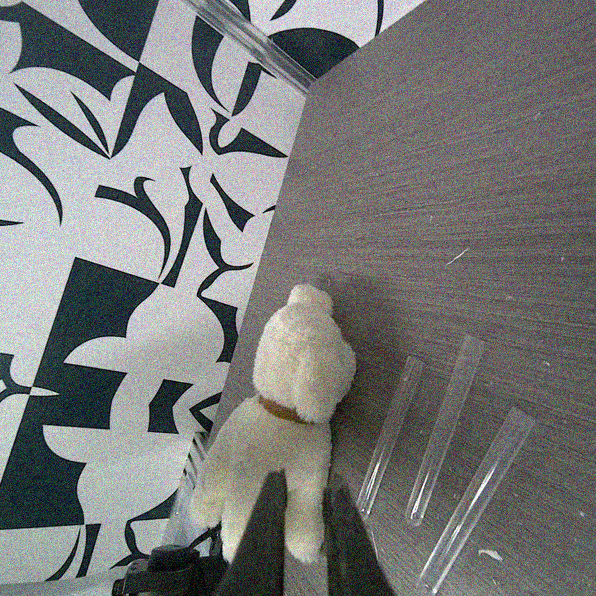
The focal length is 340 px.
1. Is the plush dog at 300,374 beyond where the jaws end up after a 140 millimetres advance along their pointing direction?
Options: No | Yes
Yes
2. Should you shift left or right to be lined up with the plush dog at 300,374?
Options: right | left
left
